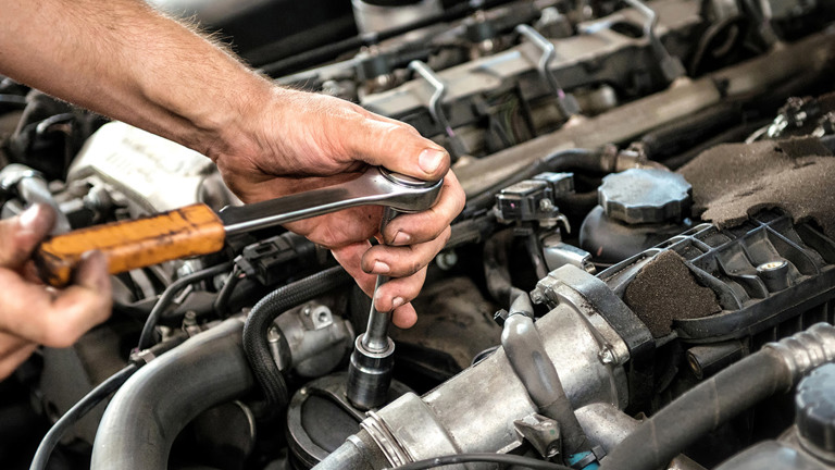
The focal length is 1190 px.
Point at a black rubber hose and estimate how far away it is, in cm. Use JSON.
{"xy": [266, 320], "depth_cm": 81.0}
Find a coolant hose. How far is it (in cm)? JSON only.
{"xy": [540, 373], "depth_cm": 69.4}
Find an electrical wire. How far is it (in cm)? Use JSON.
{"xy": [170, 298], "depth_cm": 88.3}
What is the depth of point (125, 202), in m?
1.037
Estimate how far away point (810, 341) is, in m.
0.634
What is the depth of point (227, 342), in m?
0.826
